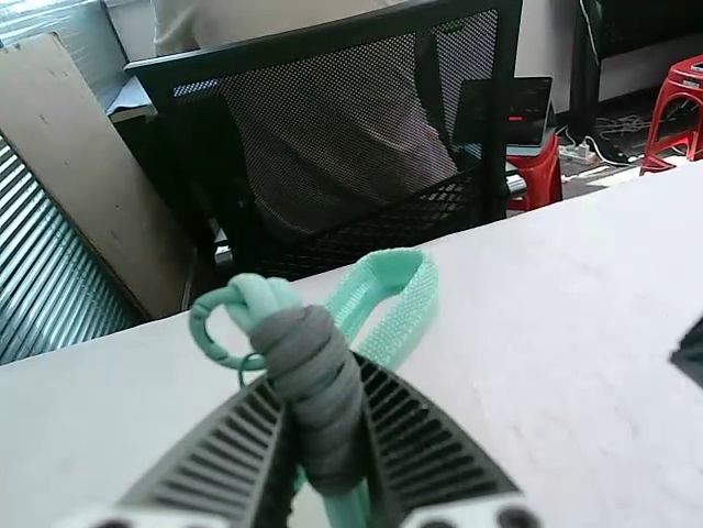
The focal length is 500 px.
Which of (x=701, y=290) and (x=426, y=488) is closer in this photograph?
(x=426, y=488)

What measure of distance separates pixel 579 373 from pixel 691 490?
0.085 meters

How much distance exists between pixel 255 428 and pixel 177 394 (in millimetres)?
298

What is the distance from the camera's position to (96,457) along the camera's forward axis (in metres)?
0.346

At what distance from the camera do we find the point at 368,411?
10.6 centimetres

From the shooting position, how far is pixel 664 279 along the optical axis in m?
0.369

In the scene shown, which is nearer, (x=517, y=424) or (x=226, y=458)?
(x=226, y=458)

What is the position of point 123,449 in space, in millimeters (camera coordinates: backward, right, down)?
(-346, -149, 132)

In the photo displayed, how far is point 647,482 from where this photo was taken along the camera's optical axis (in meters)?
0.272

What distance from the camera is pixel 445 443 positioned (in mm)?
93

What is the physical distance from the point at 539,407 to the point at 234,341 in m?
0.233

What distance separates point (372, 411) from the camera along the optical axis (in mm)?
105

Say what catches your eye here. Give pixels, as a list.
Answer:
- black mesh chair [331,144]

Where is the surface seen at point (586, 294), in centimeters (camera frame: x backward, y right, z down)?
(-37.1, 18.2, 2.7)

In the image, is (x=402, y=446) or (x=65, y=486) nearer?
(x=402, y=446)

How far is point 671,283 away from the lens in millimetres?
365

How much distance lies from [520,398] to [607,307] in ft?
0.334

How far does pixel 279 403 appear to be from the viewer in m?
0.105
